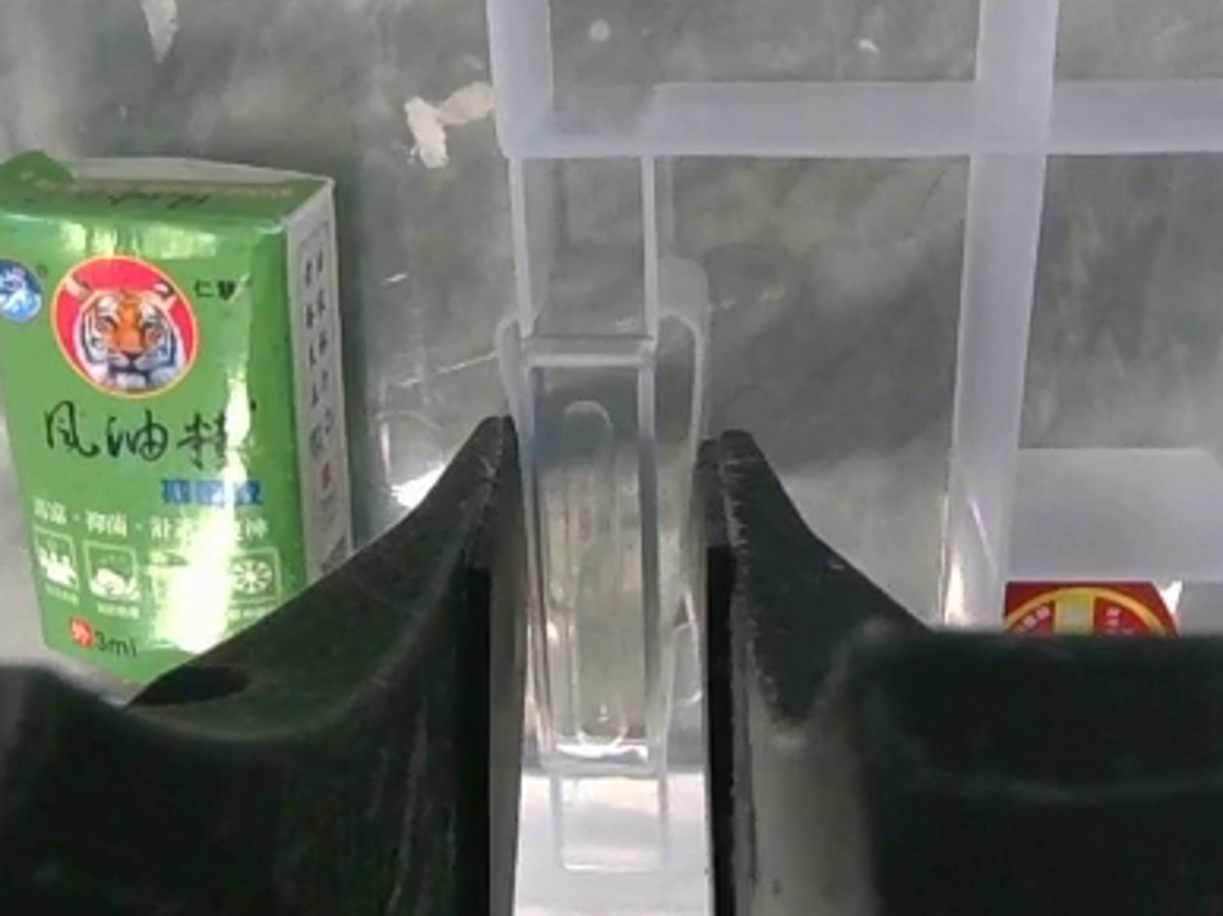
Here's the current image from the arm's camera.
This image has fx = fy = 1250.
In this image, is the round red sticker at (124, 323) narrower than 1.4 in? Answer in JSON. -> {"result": true}
